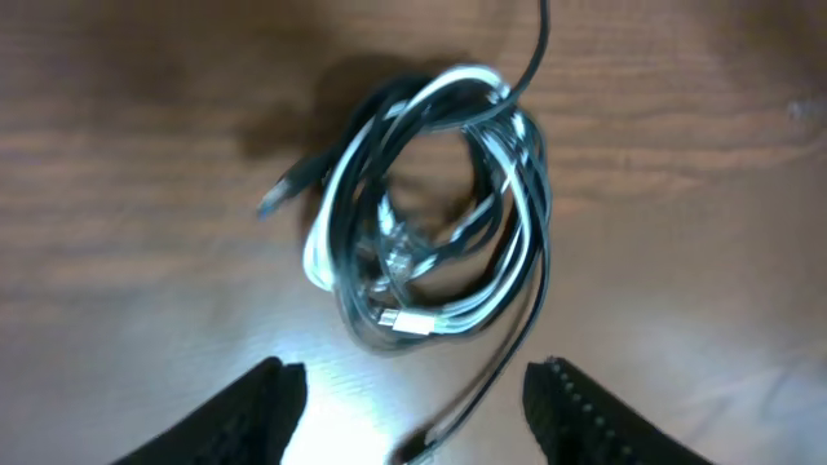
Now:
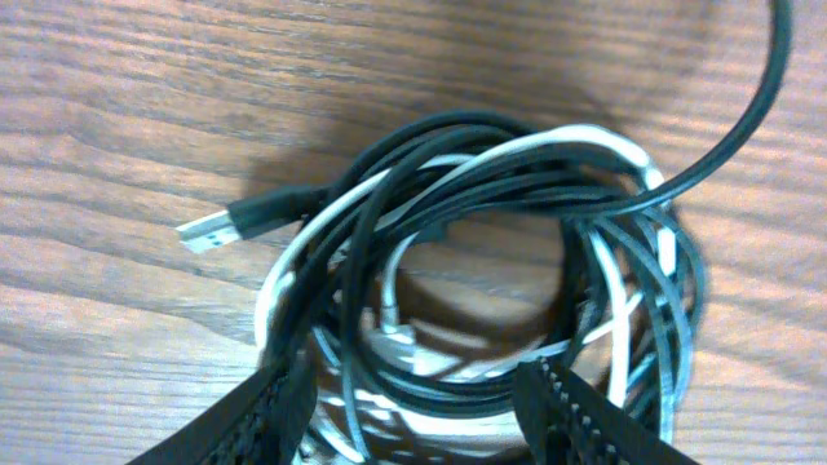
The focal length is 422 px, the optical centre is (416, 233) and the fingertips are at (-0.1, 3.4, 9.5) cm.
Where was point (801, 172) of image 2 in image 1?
[575, 81]
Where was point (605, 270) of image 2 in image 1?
[493, 151]
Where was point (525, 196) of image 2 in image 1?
[439, 121]
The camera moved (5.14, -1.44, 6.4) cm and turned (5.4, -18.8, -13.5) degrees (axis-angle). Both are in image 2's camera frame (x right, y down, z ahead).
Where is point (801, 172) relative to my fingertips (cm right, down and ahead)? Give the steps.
Match in image 1: (575, 81)
Lens distortion: small, but there's too little parallax to triangulate reliably
Estimated depth ≈ 14.4 cm
Right of the camera ≈ 13.3 cm
Down from the camera ≈ -2.1 cm
Offset = (right, down, depth) − fingertips = (13.3, -2.1, 14.4) − (-0.1, 3.4, 9.5) = (13.4, -5.5, 4.9) cm
Between the fingers? no
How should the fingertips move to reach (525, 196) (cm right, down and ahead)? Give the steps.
Match in image 1: (439, 121)
Lens distortion: small
Corrected for the turn = (439, 121) rotated by (-5.4, 18.8, 13.5) degrees = (606, 181)
Shift in x = 606 − 525 = 81 px
Pixels from centre = 606 − 416 = 190 px
Depth = (focal length × move right − pixels from centre × move ahead) / shift = (422 × 5.14 − 190 × 6.4) / 81 = (2169.08 − 1216) / 81 = 953.08 / 81 = 11.8 cm
Right of the camera = (x − centre x) × depth / focal length = (525 − 416) × 11.8 / 422 = 3.0 cm
Down from the camera = (y − centre y) × depth / focal length = (196 − 233) × 11.8 / 422 = -1.0 cm
Offset = (right, down, depth) − fingertips = (3.0, -1.0, 11.8) − (-0.1, 3.4, 9.5) = (3.1, -4.4, 2.3) cm
Between the fingers? no
